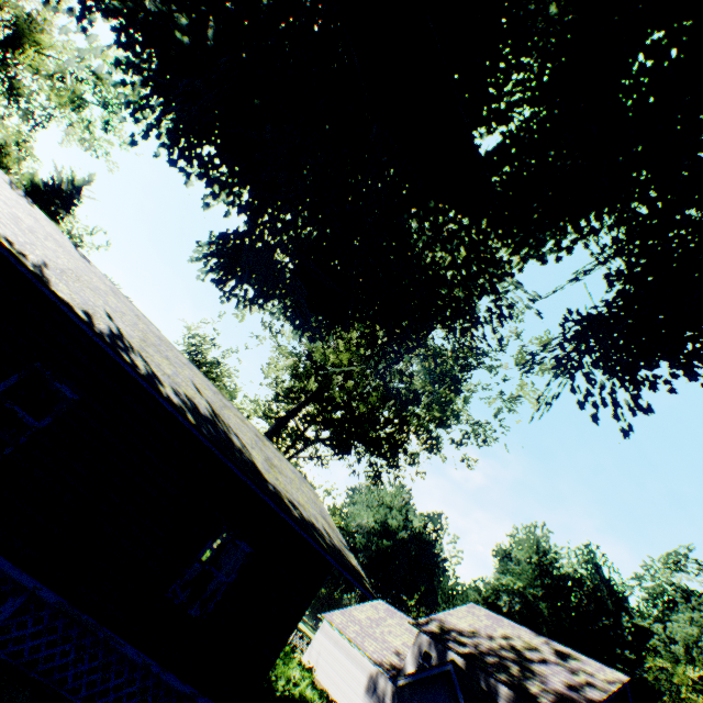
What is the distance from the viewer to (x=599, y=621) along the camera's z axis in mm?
49938

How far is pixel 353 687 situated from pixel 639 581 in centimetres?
4967

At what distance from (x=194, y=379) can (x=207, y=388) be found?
0.72 meters

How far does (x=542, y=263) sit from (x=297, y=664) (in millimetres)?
17867

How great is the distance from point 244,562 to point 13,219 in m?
9.02

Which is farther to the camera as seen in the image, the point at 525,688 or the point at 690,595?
the point at 690,595

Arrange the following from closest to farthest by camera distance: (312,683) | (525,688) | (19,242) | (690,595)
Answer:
(19,242) → (312,683) → (525,688) → (690,595)

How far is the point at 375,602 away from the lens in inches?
1404

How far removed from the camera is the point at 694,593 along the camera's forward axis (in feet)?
165

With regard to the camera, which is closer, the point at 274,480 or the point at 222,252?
the point at 274,480

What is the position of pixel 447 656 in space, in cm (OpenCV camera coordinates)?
(643, 2038, 2350)

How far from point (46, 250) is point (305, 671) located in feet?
51.7

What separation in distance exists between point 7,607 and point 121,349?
4.64 metres

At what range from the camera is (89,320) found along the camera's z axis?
633 centimetres

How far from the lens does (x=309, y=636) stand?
57.9 metres

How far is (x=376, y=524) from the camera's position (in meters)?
74.6

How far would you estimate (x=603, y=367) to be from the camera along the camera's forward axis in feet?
25.9

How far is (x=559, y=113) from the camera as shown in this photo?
978 centimetres

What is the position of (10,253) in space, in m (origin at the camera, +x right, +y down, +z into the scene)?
(-5.62, -1.62, 5.79)

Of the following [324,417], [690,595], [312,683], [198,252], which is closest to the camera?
[198,252]

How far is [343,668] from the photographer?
2756 cm

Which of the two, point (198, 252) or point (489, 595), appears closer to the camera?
point (198, 252)

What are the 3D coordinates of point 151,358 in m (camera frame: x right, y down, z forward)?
(-4.58, 0.16, 8.03)
